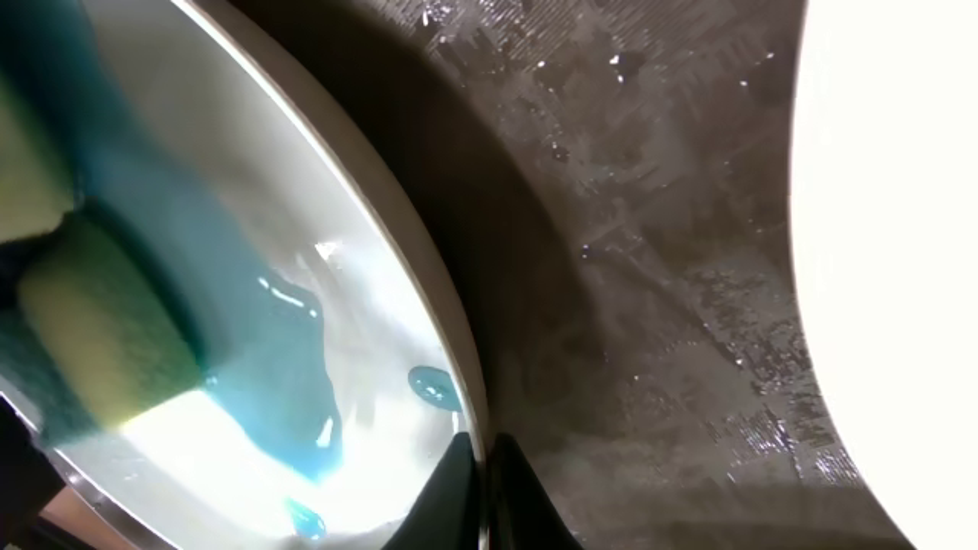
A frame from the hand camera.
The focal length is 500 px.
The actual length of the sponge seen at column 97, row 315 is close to 49 millimetres.
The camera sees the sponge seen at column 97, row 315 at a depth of 129 millimetres.
